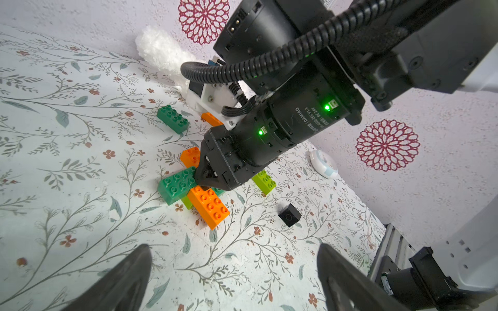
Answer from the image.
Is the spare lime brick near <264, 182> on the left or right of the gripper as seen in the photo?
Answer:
Looks like right.
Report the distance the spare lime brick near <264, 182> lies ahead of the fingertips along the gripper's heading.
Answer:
Still 25.6 cm.
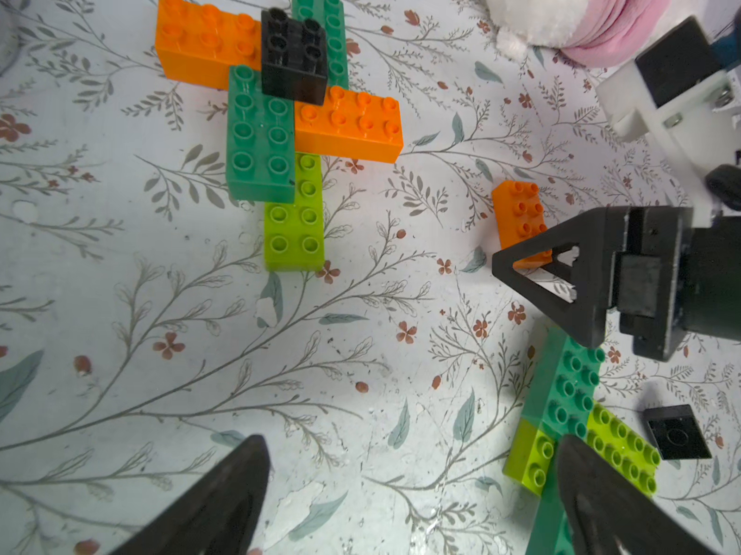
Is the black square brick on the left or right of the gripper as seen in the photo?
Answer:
Looks like left.
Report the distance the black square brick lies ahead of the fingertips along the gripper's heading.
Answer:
Still 13.5 cm.
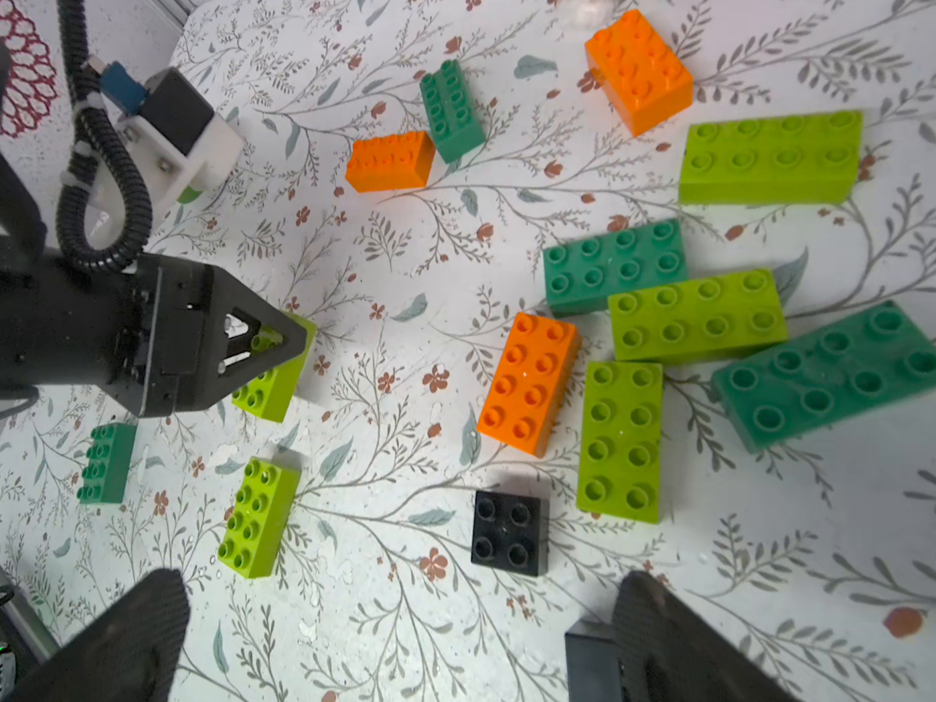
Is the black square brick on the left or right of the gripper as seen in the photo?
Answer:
Looks like right.
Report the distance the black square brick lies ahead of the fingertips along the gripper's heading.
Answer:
Still 8.9 cm.
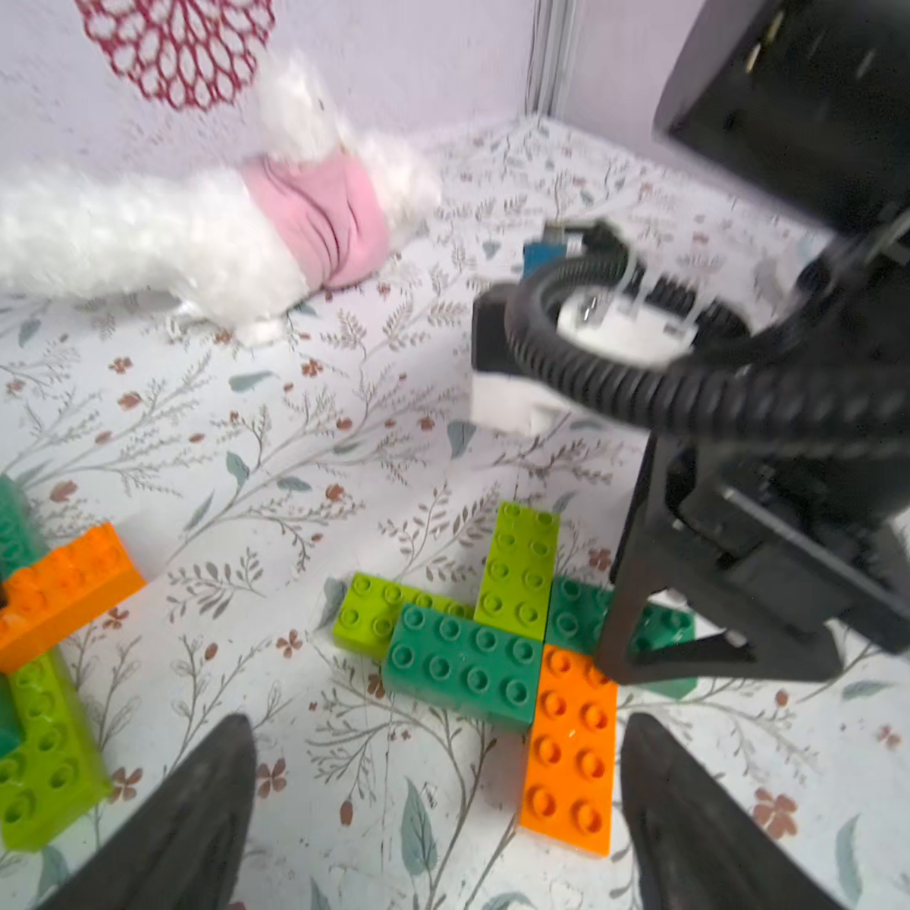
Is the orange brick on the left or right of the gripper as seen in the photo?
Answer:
Looks like right.
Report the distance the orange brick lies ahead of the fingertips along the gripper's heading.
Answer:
Still 7.0 cm.
